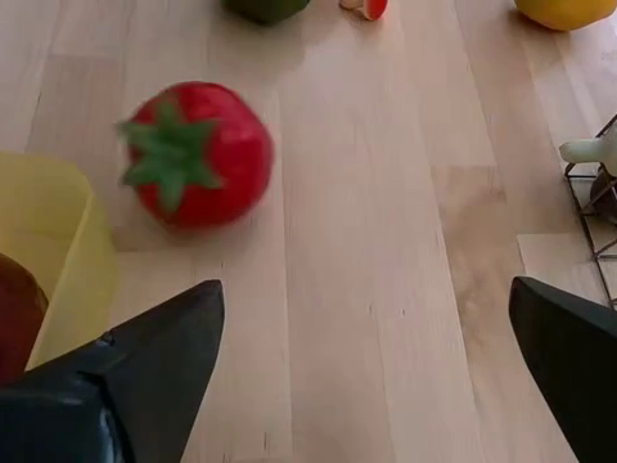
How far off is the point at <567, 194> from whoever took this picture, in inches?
10.7in.
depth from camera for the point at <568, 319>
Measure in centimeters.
Looks like 8.2cm.
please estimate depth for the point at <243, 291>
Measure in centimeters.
Maybe 22.8cm.
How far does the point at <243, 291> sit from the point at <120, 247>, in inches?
Best guess: 2.8in.
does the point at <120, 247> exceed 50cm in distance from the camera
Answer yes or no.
no
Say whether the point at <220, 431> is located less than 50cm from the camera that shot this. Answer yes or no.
yes
